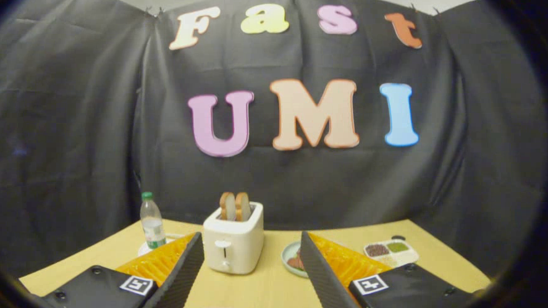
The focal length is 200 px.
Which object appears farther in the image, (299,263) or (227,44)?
(227,44)

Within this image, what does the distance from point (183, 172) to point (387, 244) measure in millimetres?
911

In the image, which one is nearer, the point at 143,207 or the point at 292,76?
the point at 143,207

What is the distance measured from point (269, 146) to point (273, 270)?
54.3 centimetres

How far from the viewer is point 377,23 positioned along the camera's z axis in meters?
0.731

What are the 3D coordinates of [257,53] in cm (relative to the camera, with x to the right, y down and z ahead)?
(-6.5, -52.8, 81.7)

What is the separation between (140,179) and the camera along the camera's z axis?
2.881 feet

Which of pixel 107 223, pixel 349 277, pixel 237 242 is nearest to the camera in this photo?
pixel 349 277

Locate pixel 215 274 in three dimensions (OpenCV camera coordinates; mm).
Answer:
(-147, 368, 430)

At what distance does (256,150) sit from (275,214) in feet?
1.083

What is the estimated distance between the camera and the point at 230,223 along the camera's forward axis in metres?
0.448

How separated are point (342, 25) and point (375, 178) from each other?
33.39 inches

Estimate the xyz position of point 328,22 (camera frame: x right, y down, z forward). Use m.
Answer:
(0.287, -0.746, 0.773)

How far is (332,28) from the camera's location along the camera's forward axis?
2.543ft

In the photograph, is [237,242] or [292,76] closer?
[237,242]

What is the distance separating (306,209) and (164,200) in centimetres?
69.9

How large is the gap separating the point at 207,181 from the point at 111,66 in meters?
0.889

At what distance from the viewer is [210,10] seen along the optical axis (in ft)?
2.716

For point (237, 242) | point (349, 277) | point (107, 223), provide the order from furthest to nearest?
1. point (107, 223)
2. point (237, 242)
3. point (349, 277)

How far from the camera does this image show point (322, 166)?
0.814 m

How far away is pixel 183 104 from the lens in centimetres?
87.0

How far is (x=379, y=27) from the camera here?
2.406ft

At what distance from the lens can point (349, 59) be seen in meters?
0.775
